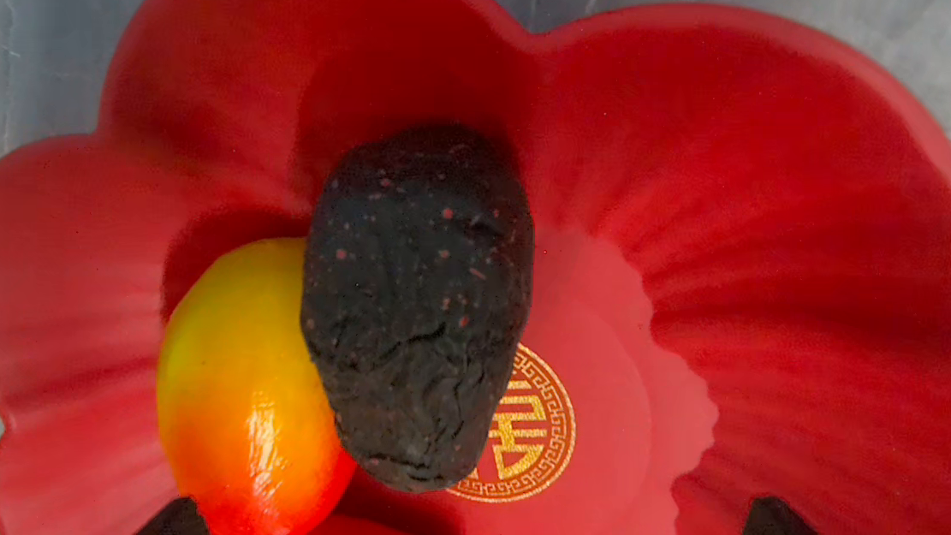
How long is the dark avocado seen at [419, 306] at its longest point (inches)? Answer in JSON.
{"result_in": 3.1}

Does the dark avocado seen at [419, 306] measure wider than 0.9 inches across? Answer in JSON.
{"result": true}

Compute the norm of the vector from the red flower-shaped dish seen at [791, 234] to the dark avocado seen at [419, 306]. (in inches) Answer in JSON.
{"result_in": 2.9}

